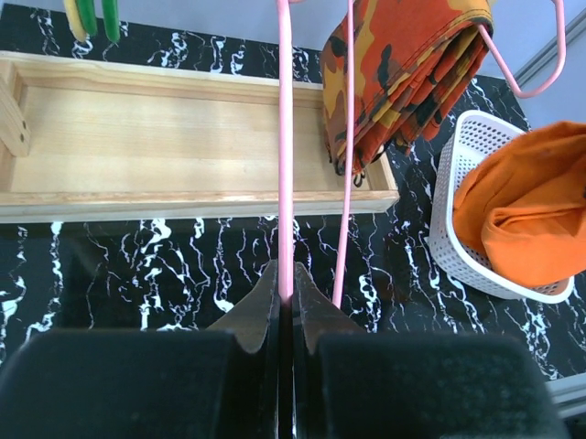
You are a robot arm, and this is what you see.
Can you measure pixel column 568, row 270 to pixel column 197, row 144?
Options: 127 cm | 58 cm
58 cm
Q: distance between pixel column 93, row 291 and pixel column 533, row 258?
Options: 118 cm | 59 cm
59 cm
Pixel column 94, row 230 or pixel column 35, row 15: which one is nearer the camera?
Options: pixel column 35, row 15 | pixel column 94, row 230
pixel column 94, row 230
